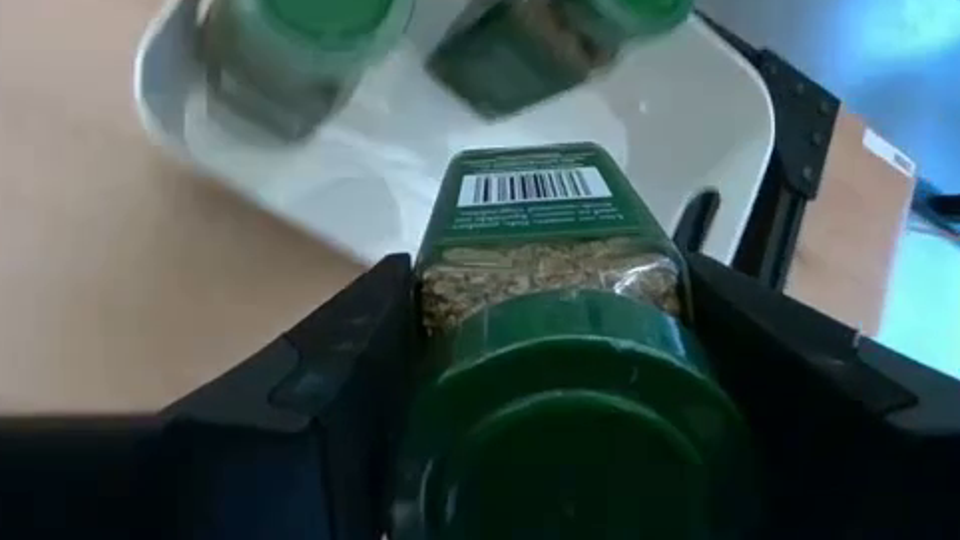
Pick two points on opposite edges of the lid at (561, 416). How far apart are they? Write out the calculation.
Real size ≈ 3.7 cm
Opposite edges: (411, 416), (737, 416)
Apparent size = 737 - 411 = 326 px
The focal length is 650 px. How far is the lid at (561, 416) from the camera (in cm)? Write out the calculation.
Depth = focal length × real size / apparent size = 650 × 3.7 / 326 = 7.4 cm
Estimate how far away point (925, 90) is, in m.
1.900
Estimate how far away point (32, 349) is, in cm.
21.7
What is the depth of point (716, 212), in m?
0.256
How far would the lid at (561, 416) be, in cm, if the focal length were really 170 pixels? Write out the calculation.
Depth = focal length × real size / apparent size = 170 × 3.7 / 326 = 1.9 cm
